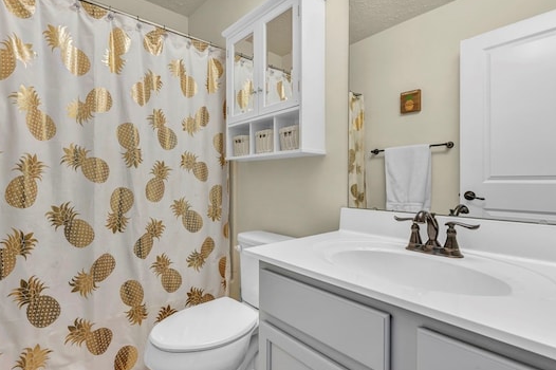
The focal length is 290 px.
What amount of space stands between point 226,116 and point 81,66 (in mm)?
737

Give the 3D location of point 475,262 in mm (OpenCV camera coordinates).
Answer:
(545, 217, 828)

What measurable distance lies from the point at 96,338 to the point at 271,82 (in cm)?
151

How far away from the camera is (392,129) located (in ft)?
3.73

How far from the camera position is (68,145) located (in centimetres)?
132

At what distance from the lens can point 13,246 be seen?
46.0 inches

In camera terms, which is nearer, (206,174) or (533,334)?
(533,334)

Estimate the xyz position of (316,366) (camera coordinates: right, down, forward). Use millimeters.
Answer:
(96, 457, 716)

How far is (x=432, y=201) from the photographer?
103cm

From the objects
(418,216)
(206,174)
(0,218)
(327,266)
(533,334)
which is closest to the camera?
(533,334)

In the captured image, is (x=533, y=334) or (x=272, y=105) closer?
(x=533, y=334)

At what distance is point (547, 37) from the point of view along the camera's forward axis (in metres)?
0.83

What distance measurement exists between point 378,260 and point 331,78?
82 cm

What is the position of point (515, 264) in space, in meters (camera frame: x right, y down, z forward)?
(0.63, 0.22, 0.80)

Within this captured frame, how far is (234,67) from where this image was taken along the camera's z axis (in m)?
1.60

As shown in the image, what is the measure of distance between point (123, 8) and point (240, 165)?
4.47 feet

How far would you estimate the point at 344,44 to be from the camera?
51.2 inches

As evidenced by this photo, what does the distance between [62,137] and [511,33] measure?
5.69 ft

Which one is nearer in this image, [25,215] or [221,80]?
[25,215]

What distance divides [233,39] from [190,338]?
1468 mm

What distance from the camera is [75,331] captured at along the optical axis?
4.26ft

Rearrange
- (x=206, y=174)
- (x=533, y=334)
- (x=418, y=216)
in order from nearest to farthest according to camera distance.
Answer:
(x=533, y=334)
(x=418, y=216)
(x=206, y=174)

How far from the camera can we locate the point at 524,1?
0.87m
